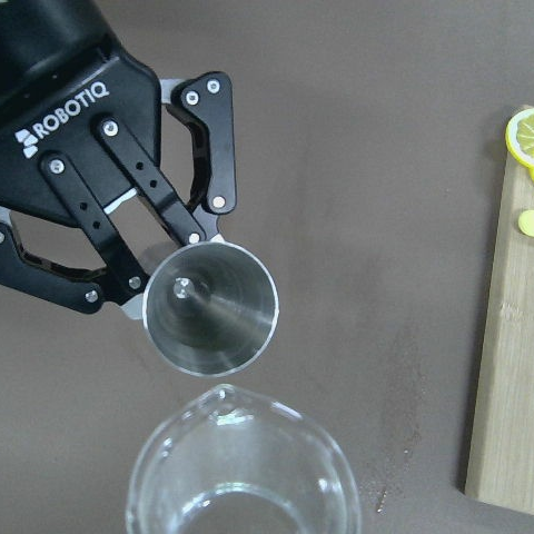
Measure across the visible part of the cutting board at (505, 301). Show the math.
Actual span ≈ 27.0 cm
Edges: (505, 168), (505, 506)
Apparent span = 506 − 168 = 338 px
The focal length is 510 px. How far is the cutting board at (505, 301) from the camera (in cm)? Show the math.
Distance = focal length × actual span ÷ apparent span = 510 × 27.0 ÷ 338 = 40.7 cm
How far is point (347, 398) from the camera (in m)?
0.40
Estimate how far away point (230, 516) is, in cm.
37.5
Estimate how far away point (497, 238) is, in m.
0.43
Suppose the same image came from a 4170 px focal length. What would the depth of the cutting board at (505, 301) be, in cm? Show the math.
Distance = focal length × actual span ÷ apparent span = 4170 × 27.0 ÷ 338 = 333.1 cm
